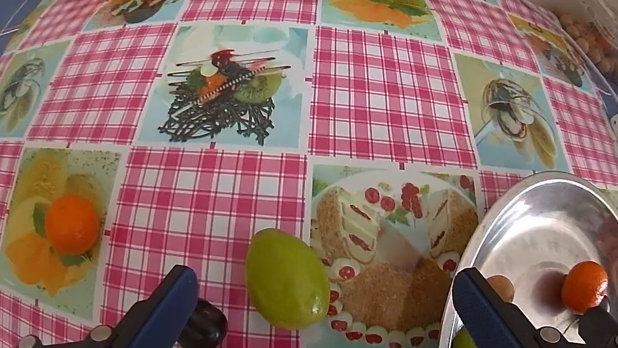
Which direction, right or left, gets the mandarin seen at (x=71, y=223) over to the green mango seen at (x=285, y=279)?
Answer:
right
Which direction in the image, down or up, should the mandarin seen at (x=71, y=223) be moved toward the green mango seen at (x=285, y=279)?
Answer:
down
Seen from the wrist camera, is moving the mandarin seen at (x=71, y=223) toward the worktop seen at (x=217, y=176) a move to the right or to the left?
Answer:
right
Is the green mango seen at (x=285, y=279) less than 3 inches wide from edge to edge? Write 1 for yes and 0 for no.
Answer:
1
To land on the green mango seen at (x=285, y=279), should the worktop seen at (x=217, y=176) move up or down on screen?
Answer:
down
